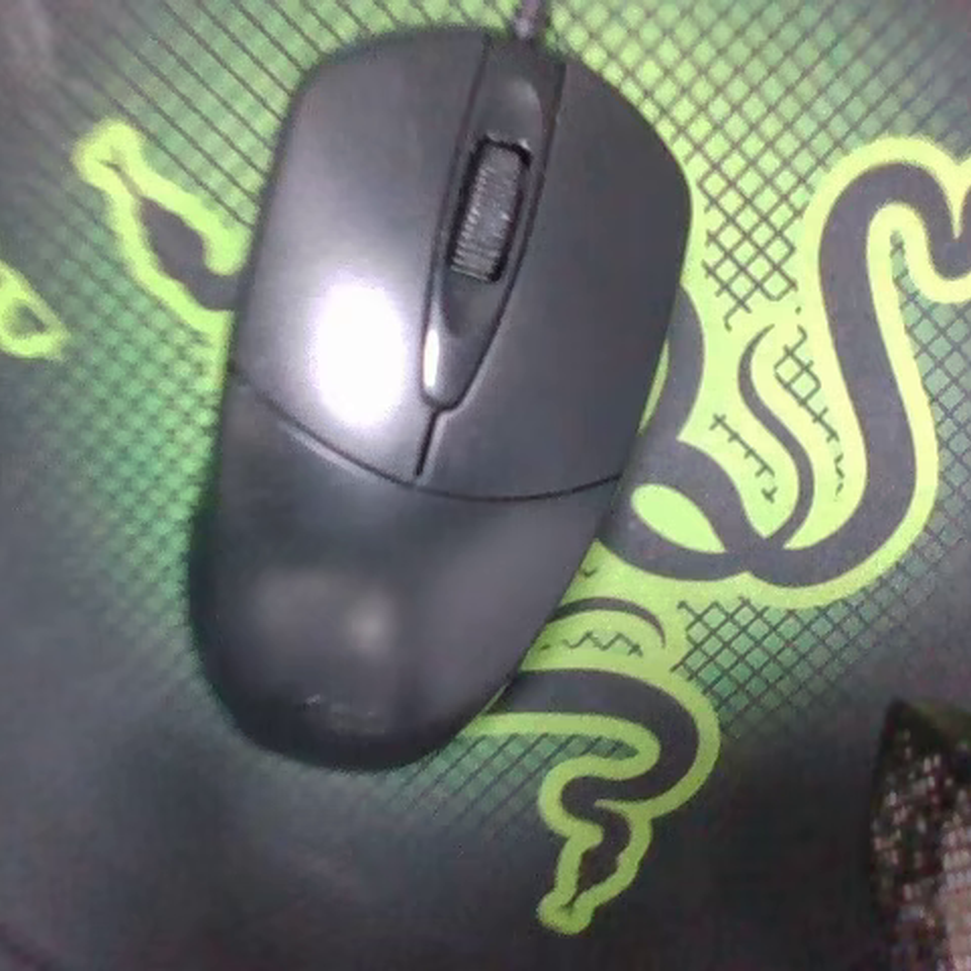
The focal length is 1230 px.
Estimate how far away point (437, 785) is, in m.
0.215
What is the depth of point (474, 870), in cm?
22.0
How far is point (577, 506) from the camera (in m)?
0.168
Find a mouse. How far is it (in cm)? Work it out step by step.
Location: (462, 282)
Edge pixels: (229, 349), (629, 451)
Size in the image = √((629 − 229)² + (451 − 349)²) = 413 px
True size ≈ 5.6 cm
Distance = focal length × true size ÷ size in the image = 1230 × 5.6 ÷ 413 = 16.7 cm
